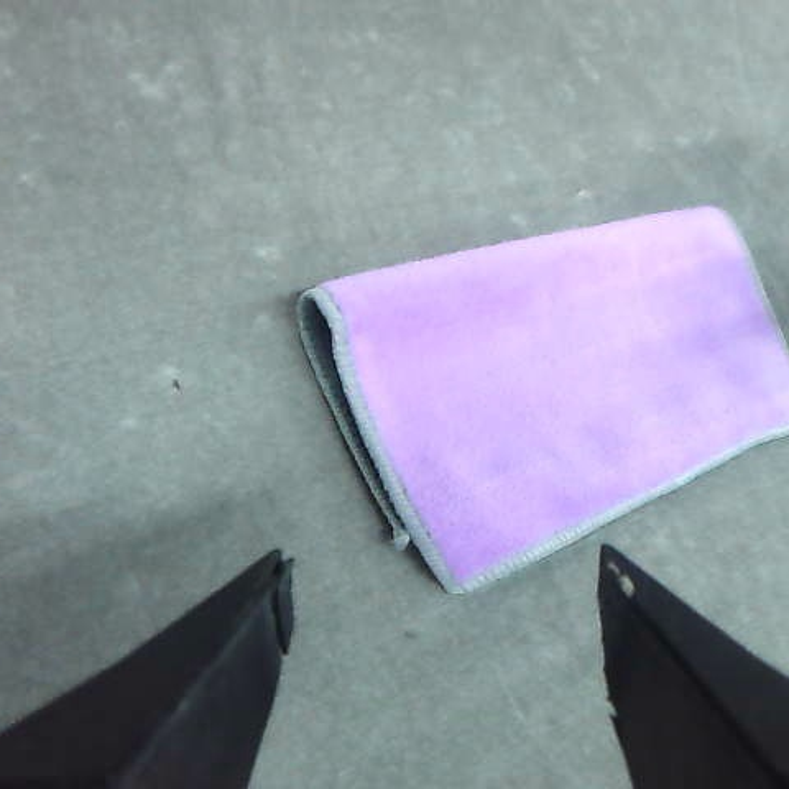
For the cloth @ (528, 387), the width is 12.7cm.
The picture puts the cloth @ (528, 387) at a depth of 31.2cm.
